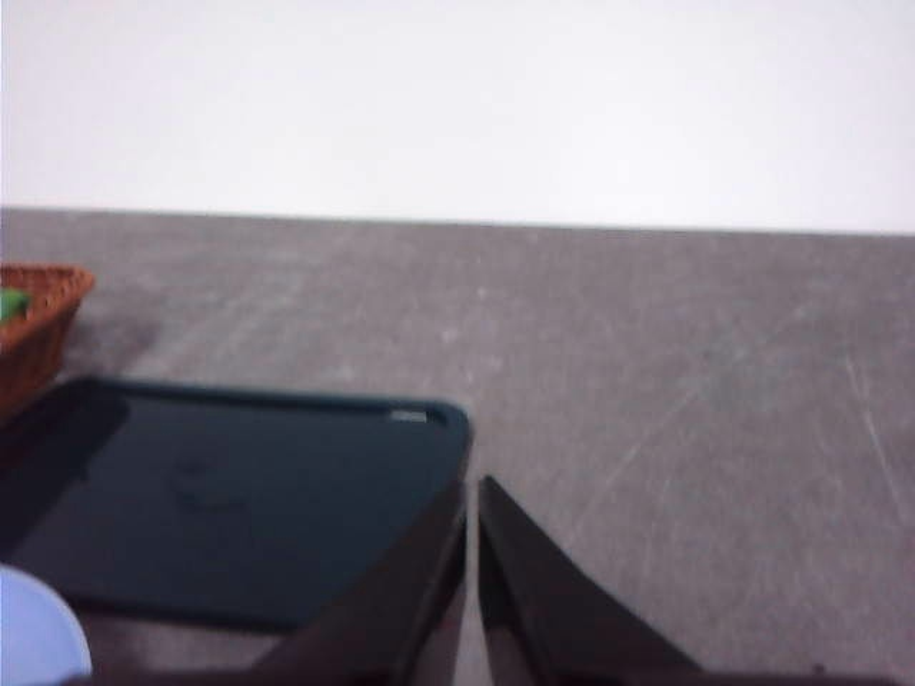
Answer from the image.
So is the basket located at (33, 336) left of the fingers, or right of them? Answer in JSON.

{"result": "left"}

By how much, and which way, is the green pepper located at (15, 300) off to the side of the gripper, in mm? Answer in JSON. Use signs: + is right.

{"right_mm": -274}

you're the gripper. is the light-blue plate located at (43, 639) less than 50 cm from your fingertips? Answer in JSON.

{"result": true}

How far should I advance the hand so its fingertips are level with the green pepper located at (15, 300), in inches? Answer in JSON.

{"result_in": 10.6}

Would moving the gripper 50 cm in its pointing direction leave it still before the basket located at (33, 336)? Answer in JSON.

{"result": false}

